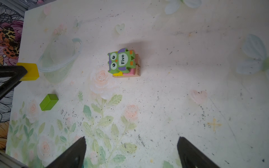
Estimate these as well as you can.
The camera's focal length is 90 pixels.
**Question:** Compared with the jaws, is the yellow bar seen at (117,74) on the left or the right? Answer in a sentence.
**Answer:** For alignment with the yellow bar seen at (117,74), the direction of travel is left.

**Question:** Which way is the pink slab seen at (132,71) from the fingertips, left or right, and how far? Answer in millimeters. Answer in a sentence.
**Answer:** I need to move sideways to line up with the pink slab seen at (132,71), and the move is 2 mm to the right.

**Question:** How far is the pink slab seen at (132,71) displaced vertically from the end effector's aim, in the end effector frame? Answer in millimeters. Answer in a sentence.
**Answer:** On the wrist cam picture, the pink slab seen at (132,71) is away from where the fingers aim, vertically, by 16 mm up.

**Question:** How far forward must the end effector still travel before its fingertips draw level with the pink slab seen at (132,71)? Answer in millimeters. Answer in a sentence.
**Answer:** The axial distance from the jaws to the pink slab seen at (132,71) is 168 mm.

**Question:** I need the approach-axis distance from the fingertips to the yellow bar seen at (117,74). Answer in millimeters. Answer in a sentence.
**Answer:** The axial distance from the jaws to the yellow bar seen at (117,74) is 180 mm.

